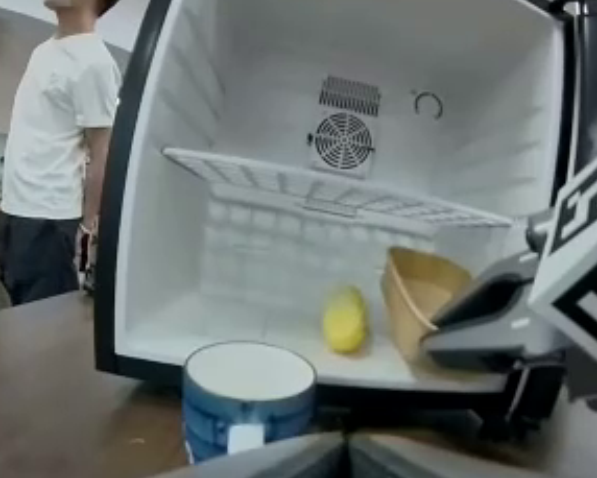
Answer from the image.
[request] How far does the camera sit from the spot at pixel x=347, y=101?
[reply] about 0.46 m
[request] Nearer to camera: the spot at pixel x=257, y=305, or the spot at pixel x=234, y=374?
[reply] the spot at pixel x=234, y=374
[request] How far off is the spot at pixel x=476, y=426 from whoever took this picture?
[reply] about 0.27 m
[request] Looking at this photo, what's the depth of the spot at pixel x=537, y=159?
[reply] about 0.28 m
